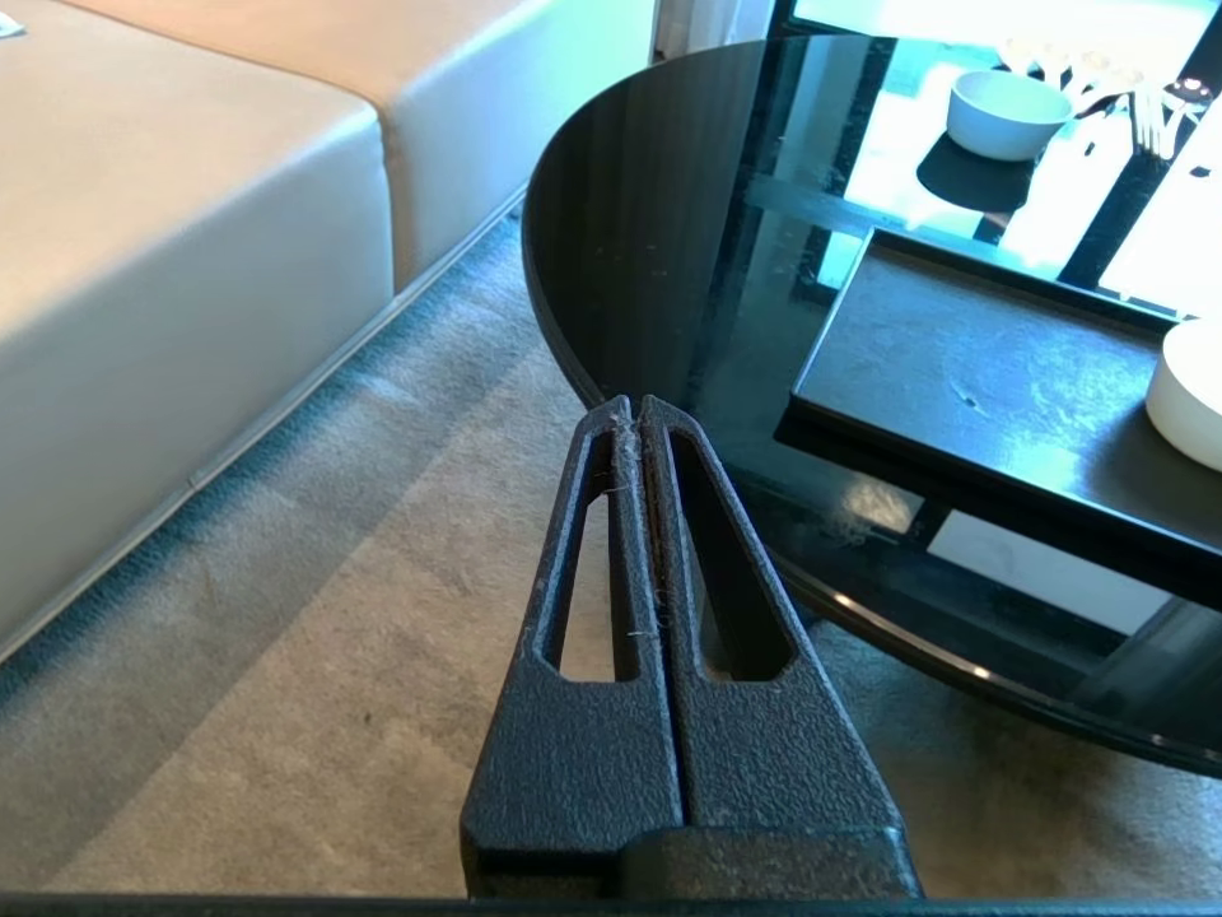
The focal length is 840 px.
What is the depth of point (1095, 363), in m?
0.606
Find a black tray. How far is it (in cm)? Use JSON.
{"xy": [968, 392], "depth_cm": 57.6}
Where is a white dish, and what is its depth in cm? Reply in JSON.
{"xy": [1007, 110], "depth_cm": 88.2}
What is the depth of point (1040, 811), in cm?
83.8
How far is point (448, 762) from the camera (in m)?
0.838
